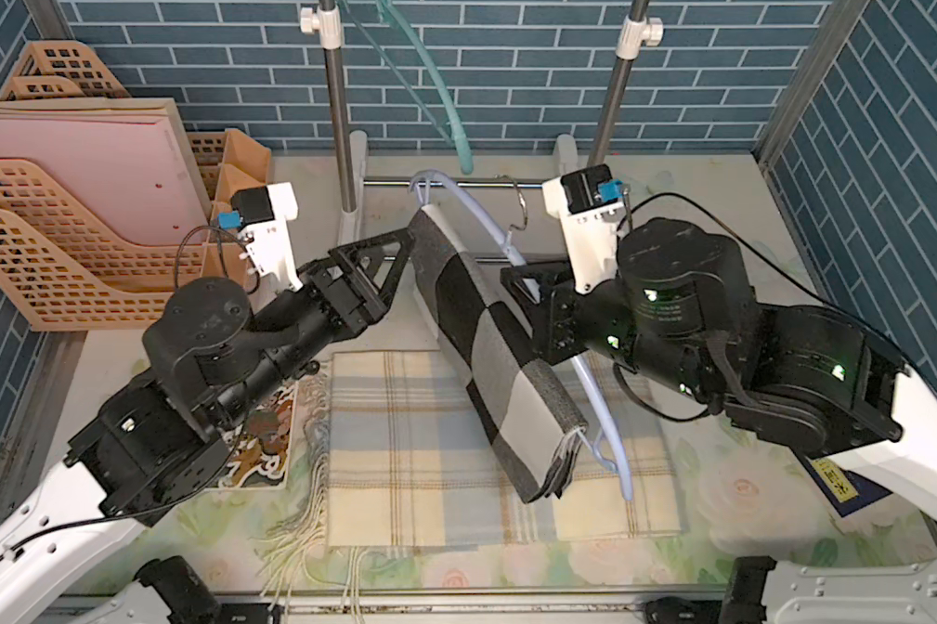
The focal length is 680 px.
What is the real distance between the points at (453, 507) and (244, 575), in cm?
25.7
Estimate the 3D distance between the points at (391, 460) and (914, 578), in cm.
53.9
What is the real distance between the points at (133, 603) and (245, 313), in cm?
36.9
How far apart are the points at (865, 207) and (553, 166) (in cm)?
46.9
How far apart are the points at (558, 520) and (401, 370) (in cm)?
27.4
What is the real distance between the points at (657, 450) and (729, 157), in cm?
61.7
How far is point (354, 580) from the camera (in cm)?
79.3
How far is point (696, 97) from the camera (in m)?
1.179
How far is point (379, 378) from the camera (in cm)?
94.5
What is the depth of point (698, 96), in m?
1.179
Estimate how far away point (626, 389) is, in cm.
54.0
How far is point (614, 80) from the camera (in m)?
0.876
